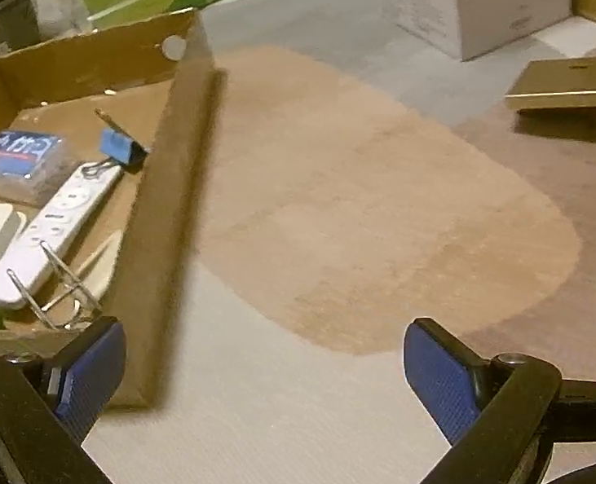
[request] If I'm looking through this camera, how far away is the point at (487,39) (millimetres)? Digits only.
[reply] 465
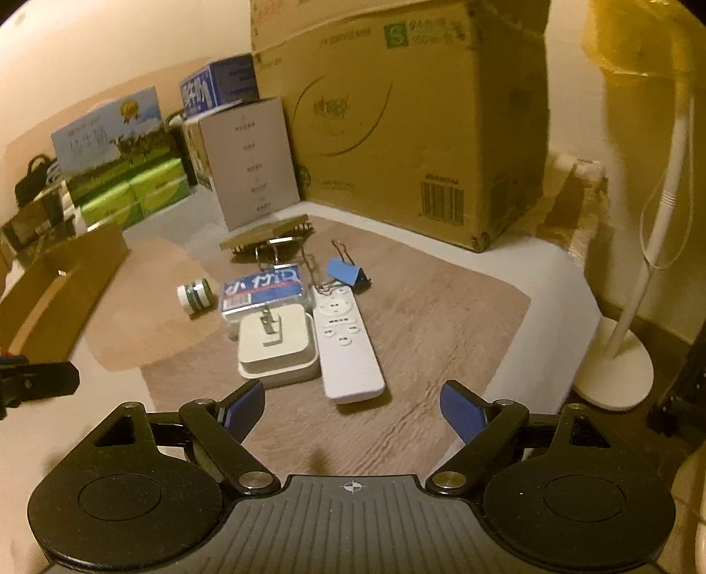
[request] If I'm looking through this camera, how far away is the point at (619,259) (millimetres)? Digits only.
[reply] 694
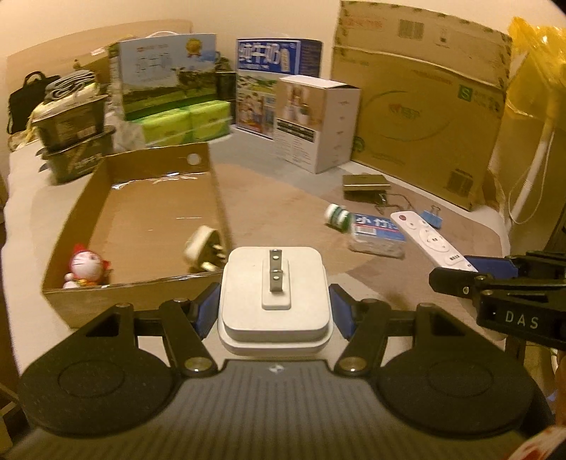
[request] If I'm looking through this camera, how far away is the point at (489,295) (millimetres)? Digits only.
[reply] 110
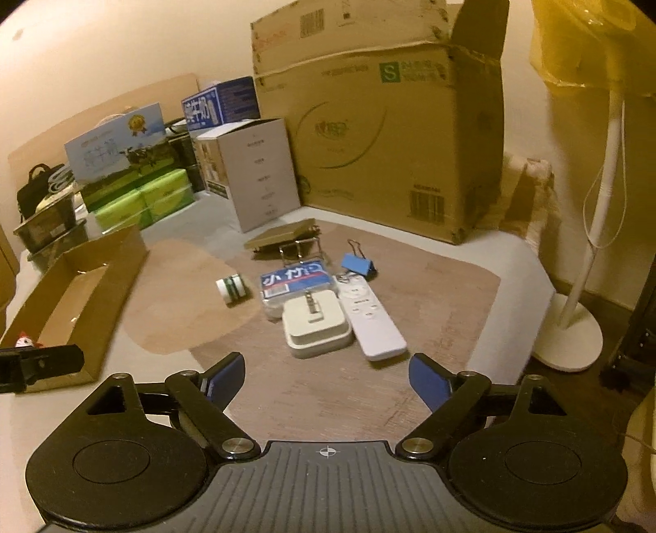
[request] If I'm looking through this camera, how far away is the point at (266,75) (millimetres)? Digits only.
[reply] 469
